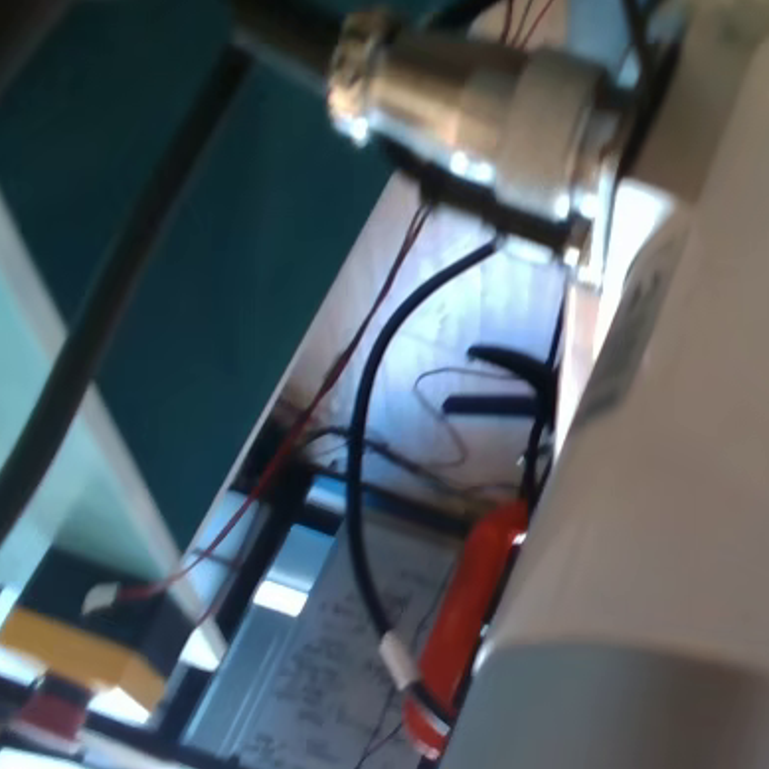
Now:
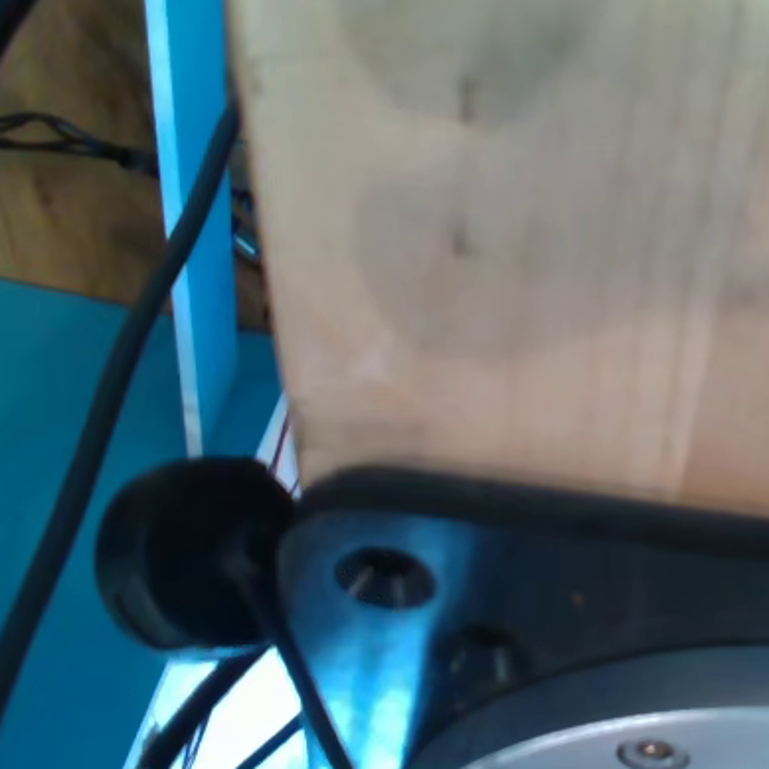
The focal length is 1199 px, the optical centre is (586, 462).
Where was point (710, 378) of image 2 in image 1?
out of view
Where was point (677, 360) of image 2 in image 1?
out of view
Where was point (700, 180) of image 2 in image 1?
out of view
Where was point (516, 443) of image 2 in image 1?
out of view
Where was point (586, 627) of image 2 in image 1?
out of view
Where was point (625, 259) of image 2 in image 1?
out of view
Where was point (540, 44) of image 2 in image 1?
out of view
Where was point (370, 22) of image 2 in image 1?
out of view
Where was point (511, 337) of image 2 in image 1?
out of view
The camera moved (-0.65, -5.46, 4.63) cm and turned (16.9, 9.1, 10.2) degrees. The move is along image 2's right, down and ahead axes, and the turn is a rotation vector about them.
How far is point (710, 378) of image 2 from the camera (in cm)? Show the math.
Match in image 1: out of view, so can't triangulate
Depth by eye ≈ 11.4 cm
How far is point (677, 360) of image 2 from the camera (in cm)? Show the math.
Match in image 1: out of view, so can't triangulate
Depth by eye ≈ 11.2 cm
